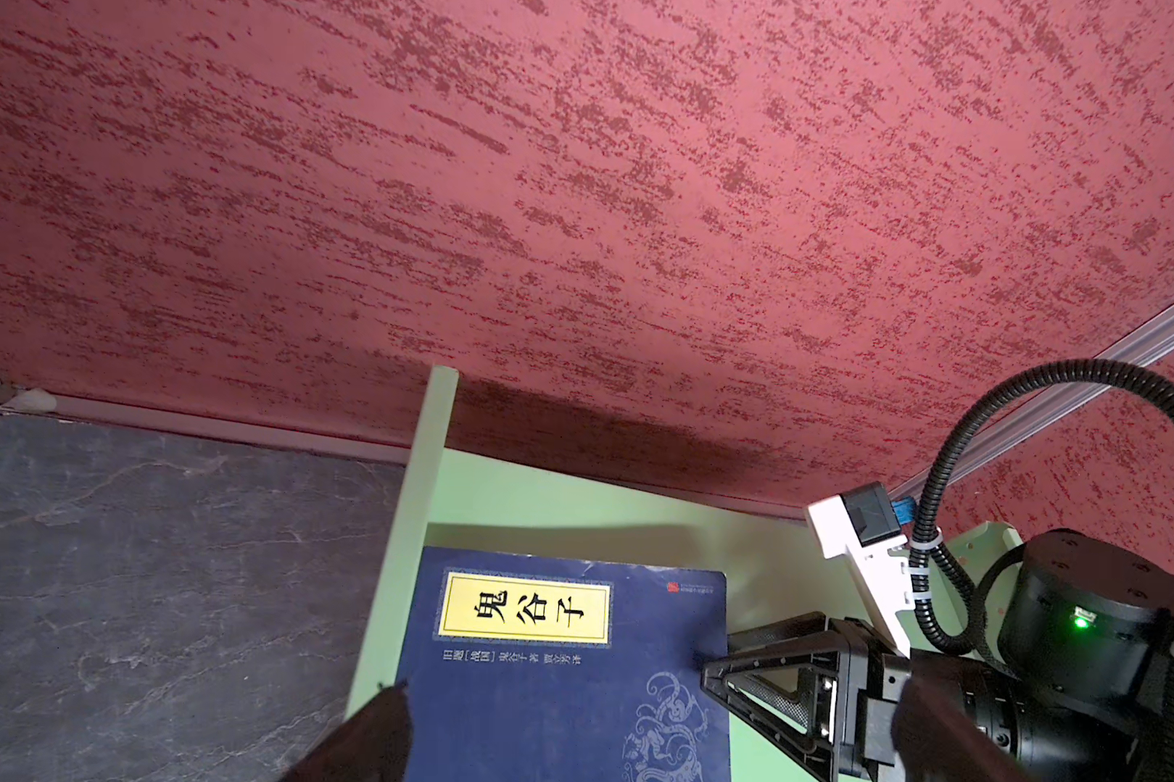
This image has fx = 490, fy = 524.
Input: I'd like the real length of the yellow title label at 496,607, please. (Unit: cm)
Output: 9.1cm
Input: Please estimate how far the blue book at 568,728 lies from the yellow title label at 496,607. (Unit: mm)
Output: 70mm
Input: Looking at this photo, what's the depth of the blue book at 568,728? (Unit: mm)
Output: 256mm
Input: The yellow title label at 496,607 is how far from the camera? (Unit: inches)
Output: 10.5in
